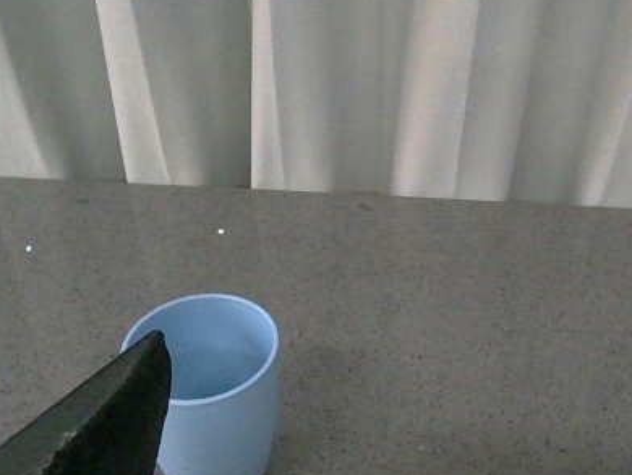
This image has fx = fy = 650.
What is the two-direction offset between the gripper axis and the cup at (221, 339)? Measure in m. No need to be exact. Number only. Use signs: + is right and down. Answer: (-0.10, 0.18)
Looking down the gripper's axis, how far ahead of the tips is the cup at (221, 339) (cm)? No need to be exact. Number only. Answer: 22
